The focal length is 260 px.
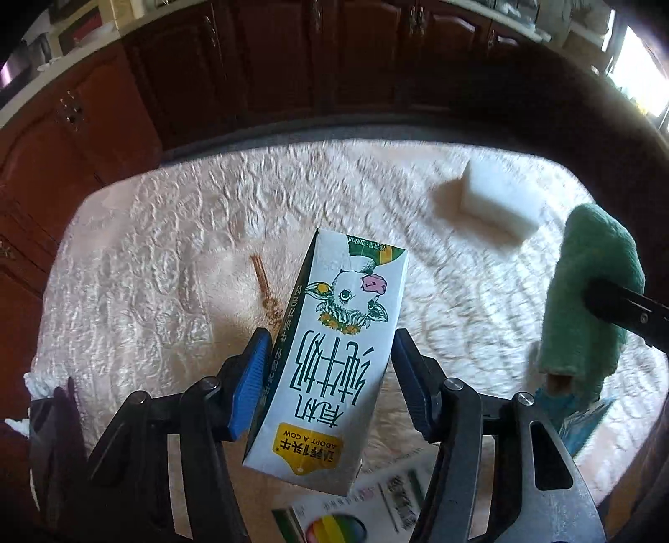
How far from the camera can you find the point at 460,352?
0.547 feet

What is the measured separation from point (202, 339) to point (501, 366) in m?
0.228

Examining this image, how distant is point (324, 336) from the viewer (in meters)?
0.099

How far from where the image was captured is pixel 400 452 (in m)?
0.136

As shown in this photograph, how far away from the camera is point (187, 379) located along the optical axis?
0.152m

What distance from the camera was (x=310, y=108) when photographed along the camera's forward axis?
1020 mm

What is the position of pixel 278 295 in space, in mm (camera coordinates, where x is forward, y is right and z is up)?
(187, -38, -16)

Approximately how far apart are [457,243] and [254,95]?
3.619 feet

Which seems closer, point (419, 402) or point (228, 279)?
point (419, 402)

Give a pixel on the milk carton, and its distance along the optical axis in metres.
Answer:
[334, 355], 0.097 metres

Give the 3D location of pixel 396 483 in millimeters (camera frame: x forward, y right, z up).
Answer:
(105, 36, -117)

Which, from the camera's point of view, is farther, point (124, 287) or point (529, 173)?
point (529, 173)

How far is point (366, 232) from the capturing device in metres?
0.212

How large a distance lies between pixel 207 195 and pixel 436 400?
25.2 cm

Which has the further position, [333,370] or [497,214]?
[497,214]

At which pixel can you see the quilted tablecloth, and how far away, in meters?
[167,250], 0.200 meters

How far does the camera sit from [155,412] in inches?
2.40

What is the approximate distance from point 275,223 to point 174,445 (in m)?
0.197

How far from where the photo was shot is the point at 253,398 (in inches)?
3.30
